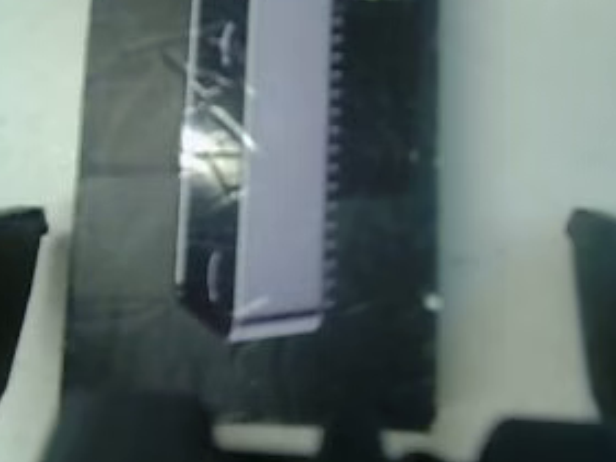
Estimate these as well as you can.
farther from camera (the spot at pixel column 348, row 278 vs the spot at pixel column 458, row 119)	spot at pixel column 458, row 119
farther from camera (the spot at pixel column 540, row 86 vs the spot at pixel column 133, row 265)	spot at pixel column 540, row 86
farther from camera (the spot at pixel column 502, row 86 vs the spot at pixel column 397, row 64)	spot at pixel column 502, row 86
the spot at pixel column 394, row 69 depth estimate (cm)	10.8
